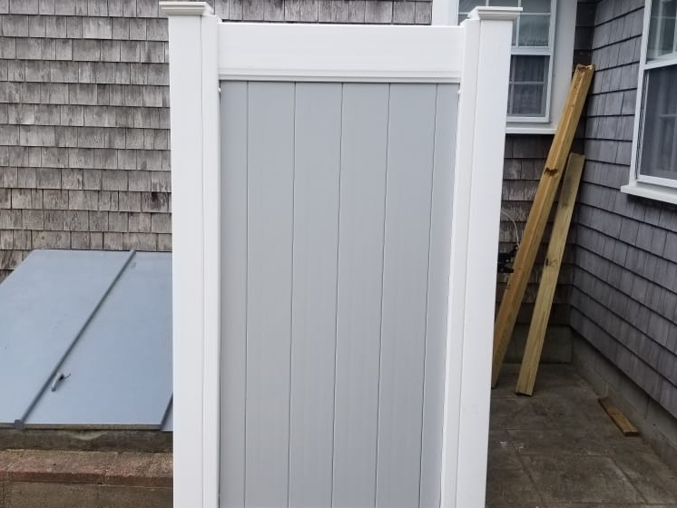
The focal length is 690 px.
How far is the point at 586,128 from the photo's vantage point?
4.68 metres

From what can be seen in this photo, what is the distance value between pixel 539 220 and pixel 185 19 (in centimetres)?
297

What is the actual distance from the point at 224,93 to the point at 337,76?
1.20 ft

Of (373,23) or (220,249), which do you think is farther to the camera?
(373,23)

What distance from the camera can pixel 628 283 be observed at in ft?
13.1

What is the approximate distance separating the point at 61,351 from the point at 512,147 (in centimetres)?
308

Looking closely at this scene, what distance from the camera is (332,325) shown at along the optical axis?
2344 mm

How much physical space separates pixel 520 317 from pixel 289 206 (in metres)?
3.04

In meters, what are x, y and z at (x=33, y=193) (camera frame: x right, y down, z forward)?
(-2.08, -0.41, 4.73)

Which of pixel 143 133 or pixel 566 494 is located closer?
pixel 566 494

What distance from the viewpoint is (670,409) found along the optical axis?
11.3 feet

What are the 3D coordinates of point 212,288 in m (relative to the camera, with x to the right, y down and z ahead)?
(-0.41, 0.11, 2.28)

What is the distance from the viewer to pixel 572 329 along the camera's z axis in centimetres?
495

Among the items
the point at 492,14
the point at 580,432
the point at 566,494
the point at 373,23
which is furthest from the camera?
the point at 373,23

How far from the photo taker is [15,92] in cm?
461

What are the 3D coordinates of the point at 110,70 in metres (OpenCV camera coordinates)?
(-1.51, -1.21, 4.58)

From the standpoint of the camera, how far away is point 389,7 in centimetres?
450

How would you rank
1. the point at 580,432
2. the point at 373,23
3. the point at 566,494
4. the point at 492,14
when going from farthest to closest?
the point at 373,23 → the point at 580,432 → the point at 566,494 → the point at 492,14

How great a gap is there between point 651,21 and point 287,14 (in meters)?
2.21

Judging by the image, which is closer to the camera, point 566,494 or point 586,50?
point 566,494

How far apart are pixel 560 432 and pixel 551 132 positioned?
1988 mm

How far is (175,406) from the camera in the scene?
234 cm

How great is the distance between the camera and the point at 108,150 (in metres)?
4.68
